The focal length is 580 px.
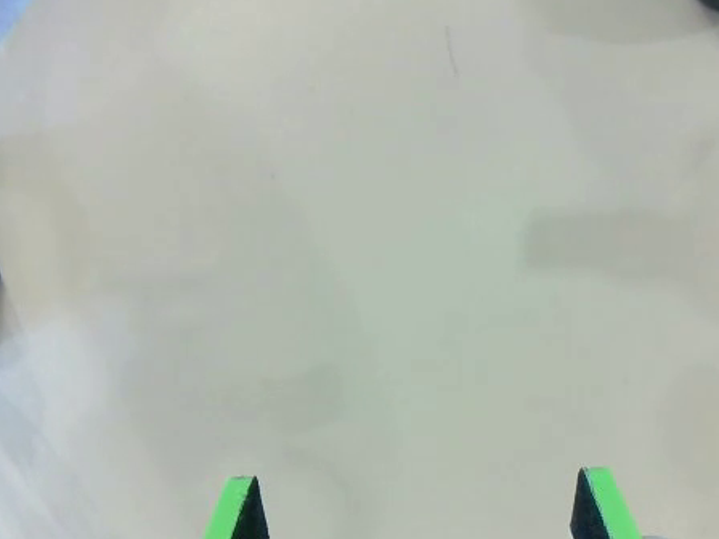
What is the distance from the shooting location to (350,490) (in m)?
0.401

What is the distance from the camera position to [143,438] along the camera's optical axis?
48.7 cm

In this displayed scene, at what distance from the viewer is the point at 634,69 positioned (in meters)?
0.262

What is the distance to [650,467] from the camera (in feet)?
1.002

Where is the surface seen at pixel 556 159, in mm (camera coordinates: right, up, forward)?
(102, 59, 291)

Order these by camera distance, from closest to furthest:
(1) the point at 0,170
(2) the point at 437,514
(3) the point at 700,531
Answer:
1. (3) the point at 700,531
2. (2) the point at 437,514
3. (1) the point at 0,170

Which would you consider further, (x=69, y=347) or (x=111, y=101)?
(x=69, y=347)

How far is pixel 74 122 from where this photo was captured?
43.0cm

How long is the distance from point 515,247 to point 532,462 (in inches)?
5.38

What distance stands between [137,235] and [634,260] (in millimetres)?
347

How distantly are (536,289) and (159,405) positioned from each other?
32.4 centimetres

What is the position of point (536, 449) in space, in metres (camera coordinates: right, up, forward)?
(0.108, -0.110, 0.334)

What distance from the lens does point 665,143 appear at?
0.265 m

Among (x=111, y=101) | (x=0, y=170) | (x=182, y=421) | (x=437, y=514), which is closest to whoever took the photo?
(x=437, y=514)

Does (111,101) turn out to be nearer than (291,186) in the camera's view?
No

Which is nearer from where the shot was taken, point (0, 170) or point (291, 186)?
point (291, 186)

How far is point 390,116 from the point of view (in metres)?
0.323

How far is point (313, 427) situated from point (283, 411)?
2.6 cm

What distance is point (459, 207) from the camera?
32.0 centimetres

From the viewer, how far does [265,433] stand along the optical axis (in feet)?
1.383

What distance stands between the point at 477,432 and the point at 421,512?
0.082 m

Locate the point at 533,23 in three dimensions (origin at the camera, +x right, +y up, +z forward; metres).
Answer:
(0.088, 0.131, 0.278)

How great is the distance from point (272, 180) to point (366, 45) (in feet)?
0.340
